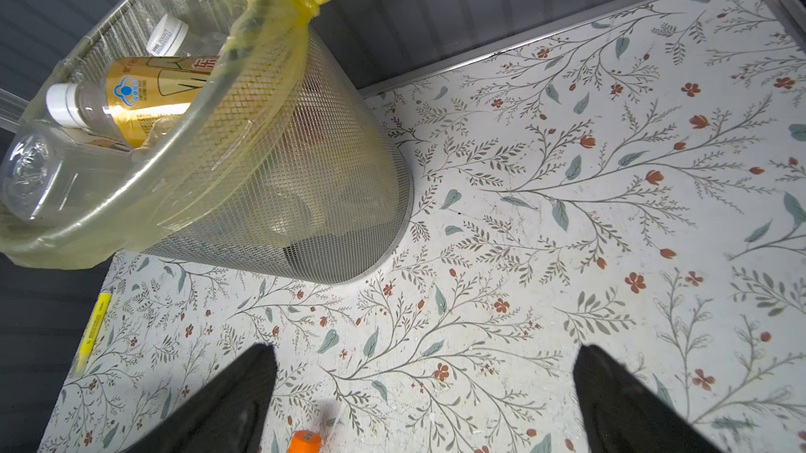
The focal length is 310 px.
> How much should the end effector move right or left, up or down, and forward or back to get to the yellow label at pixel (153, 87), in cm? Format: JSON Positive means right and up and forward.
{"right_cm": -19.1, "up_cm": 4.7, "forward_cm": 15.7}
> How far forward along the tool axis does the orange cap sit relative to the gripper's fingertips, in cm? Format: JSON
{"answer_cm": 10.9}
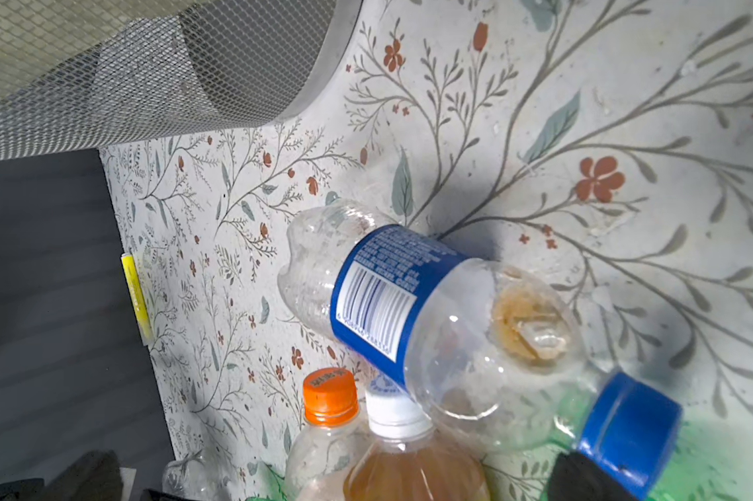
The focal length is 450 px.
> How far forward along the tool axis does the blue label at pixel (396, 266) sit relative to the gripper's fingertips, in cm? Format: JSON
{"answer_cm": 8.2}
